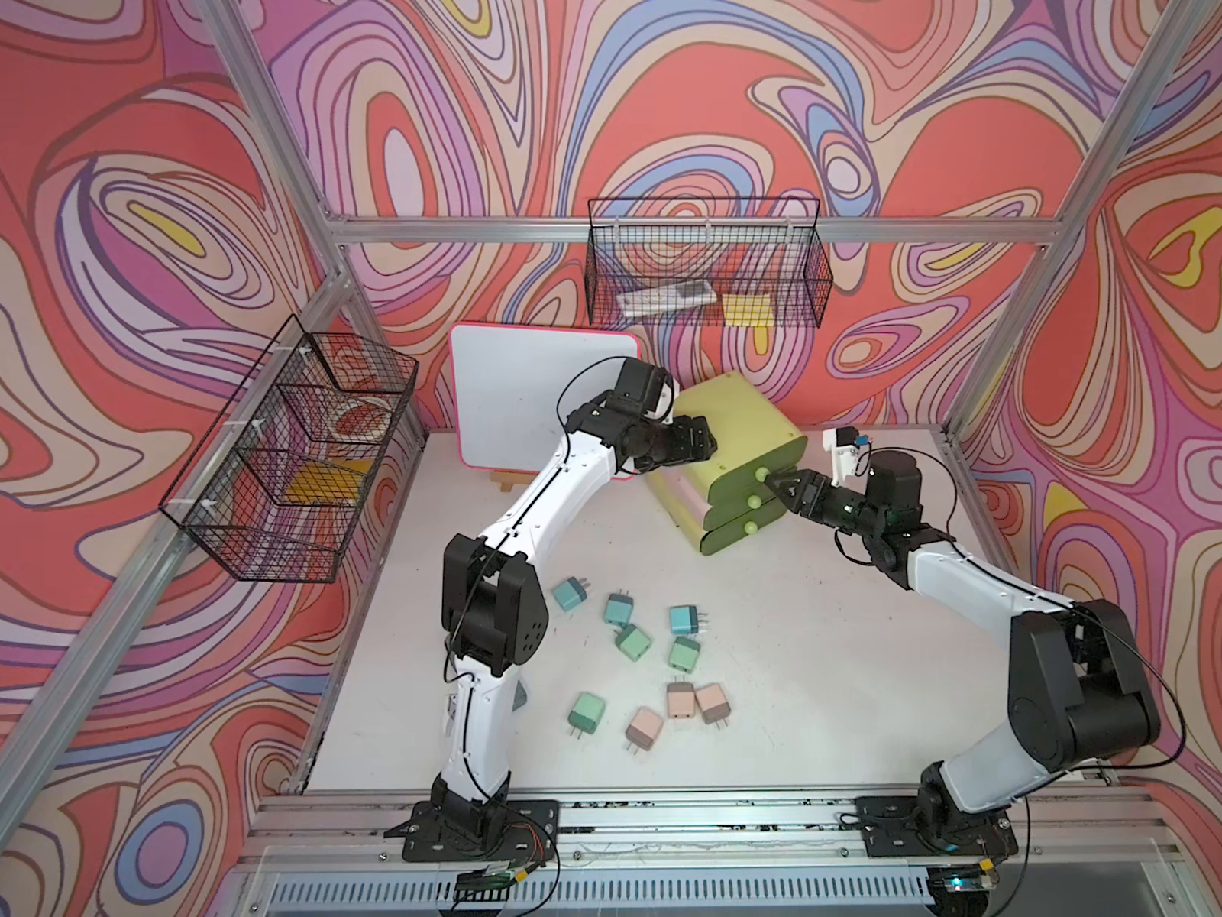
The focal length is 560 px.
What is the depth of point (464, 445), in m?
1.086
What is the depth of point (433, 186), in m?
0.873
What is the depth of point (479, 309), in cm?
104.1
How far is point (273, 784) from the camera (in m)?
0.802
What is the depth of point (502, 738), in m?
0.645
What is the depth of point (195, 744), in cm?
67.1
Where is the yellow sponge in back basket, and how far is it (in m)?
(740, 305), 0.920 m
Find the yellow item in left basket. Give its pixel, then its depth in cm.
(312, 484), 73.2 cm
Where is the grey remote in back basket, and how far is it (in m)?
(696, 290), 0.897 m
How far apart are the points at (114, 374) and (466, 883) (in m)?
0.719
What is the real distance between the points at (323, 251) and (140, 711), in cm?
69.2
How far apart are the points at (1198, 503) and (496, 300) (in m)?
1.083
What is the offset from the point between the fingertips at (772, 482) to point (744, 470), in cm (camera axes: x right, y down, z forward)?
-4.6, -1.9, -1.0
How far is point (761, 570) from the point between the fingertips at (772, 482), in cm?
21.1
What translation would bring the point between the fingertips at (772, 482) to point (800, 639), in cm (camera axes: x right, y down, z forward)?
5.5, 25.8, 4.2
